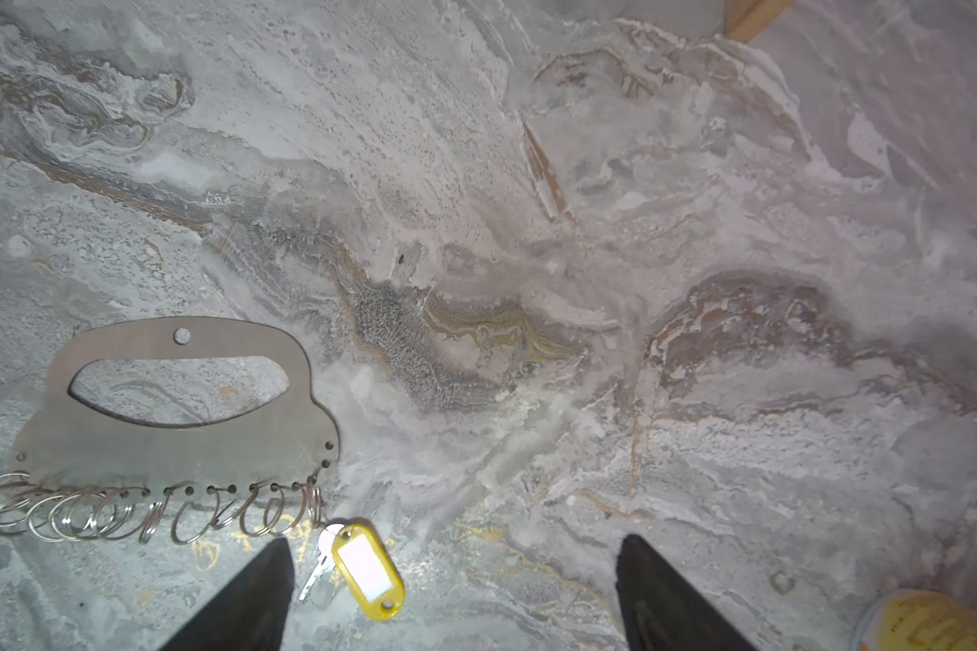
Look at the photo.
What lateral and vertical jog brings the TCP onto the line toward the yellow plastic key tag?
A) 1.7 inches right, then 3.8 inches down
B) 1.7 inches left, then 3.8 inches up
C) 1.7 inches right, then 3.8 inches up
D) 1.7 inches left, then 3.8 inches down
D) 1.7 inches left, then 3.8 inches down

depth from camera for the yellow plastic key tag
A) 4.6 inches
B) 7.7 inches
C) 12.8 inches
B) 7.7 inches

